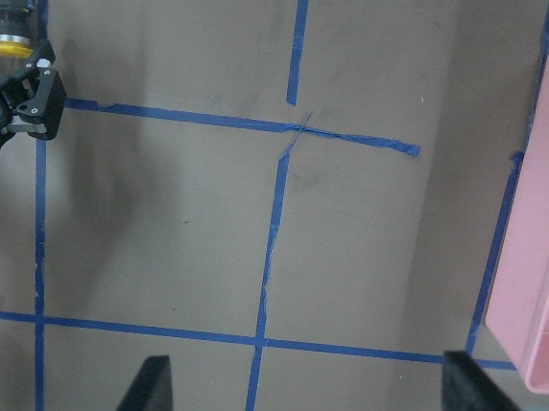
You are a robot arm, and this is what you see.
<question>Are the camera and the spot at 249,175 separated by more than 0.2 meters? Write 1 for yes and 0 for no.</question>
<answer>1</answer>
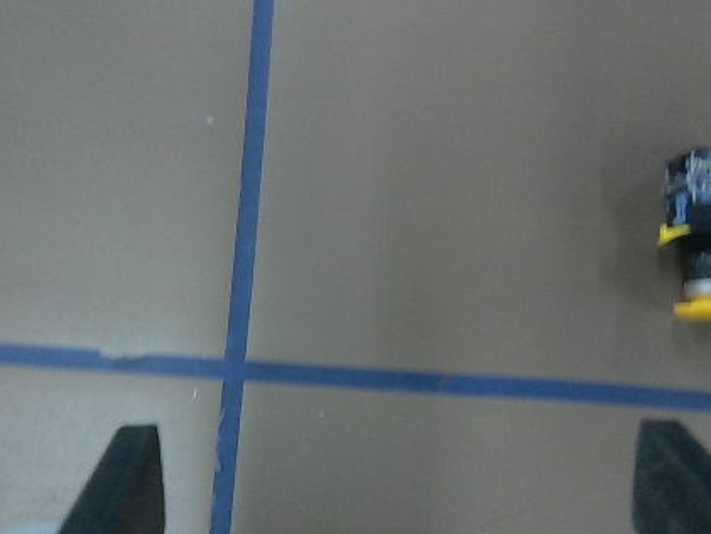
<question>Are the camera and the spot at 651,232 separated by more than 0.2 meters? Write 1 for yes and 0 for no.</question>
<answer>1</answer>
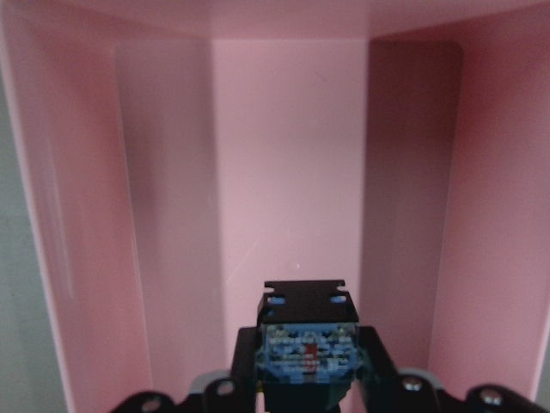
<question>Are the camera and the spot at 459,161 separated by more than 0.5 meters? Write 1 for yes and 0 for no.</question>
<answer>0</answer>
